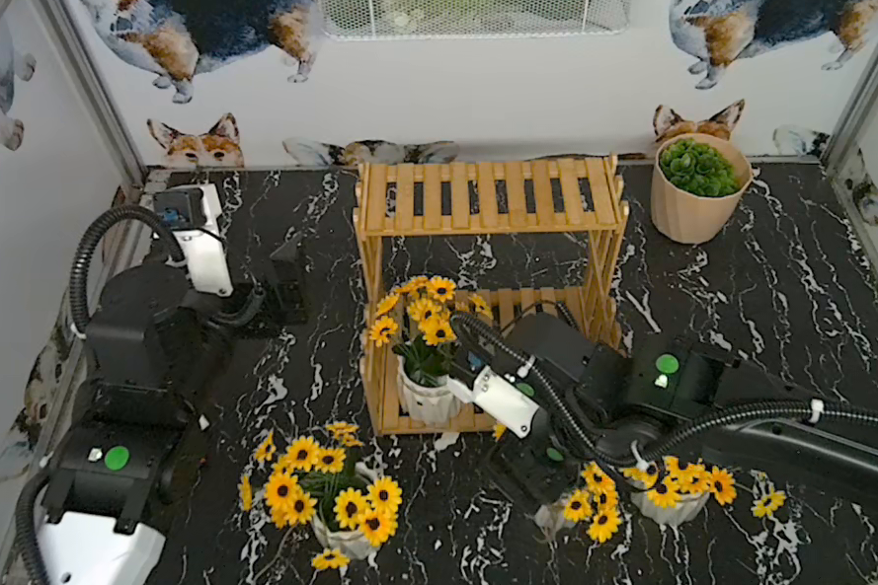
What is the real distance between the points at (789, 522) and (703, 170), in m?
0.476
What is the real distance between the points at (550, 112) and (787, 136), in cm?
41.4
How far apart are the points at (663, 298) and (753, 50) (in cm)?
40.4
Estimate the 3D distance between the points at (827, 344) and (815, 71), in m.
0.426
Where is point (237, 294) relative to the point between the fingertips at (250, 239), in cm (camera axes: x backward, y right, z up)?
9.5, 1.6, -4.4
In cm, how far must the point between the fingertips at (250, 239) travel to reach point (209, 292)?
10.7
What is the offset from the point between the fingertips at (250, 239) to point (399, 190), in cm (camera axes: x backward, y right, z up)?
-12.8, 13.1, 5.3
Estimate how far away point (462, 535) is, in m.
0.859
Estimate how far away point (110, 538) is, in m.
0.454
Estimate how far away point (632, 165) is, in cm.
126.0
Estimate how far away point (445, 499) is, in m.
0.887
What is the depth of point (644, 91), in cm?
118.0
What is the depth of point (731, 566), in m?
0.837
